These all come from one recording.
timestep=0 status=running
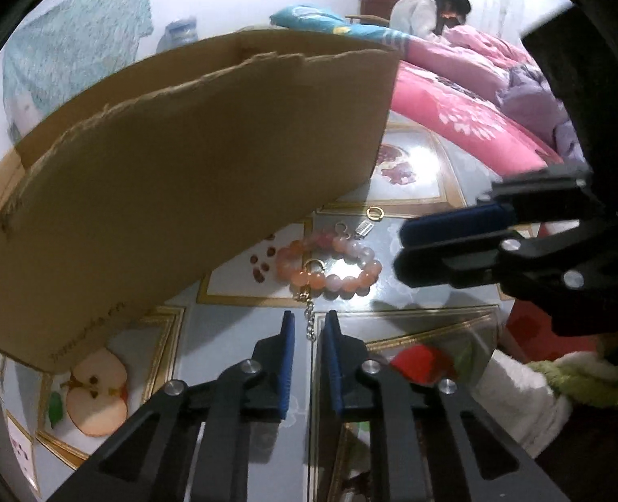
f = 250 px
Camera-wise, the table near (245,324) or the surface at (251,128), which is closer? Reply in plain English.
It looks like the surface at (251,128) is nearer.
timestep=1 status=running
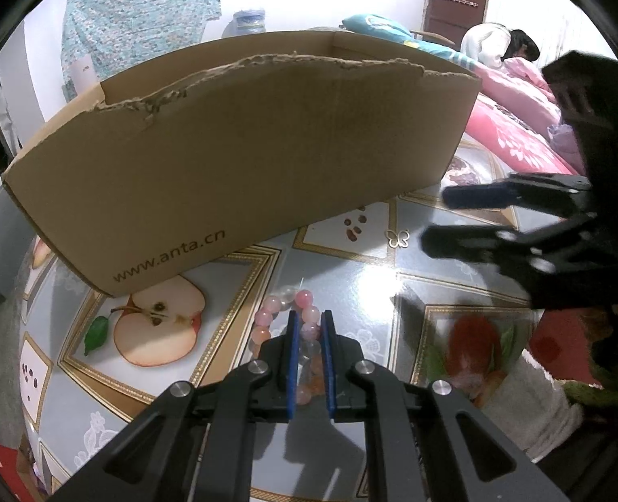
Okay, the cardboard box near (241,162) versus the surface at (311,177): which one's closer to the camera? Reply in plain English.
Closer: the cardboard box near (241,162)
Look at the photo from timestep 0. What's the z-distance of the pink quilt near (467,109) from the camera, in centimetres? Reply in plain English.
The camera is 27.6 centimetres from the pink quilt near (467,109).
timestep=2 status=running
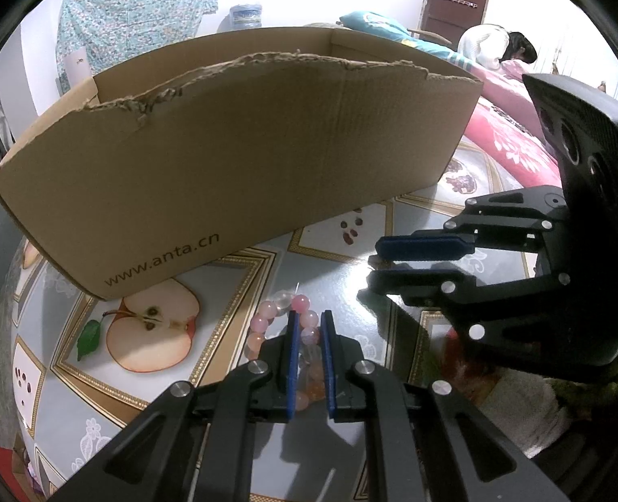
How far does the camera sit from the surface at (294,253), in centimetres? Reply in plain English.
Approximately 15.4 centimetres.
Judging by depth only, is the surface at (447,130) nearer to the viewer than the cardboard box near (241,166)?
no
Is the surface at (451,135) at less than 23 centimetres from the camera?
yes
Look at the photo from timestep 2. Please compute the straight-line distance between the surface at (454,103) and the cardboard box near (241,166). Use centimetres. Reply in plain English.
~14.8 centimetres
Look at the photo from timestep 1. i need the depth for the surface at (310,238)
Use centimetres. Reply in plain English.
About 16.3 centimetres.
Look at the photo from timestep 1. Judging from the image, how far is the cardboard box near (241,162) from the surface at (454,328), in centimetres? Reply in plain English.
roughly 14.9 centimetres
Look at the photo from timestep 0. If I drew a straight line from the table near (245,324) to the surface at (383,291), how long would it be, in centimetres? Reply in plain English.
About 8.1 centimetres, straight-line.
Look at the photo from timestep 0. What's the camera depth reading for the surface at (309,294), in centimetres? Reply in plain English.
It's 13.8 centimetres away.
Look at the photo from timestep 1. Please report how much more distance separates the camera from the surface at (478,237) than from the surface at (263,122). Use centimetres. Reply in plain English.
The surface at (478,237) is farther by 7.6 centimetres.
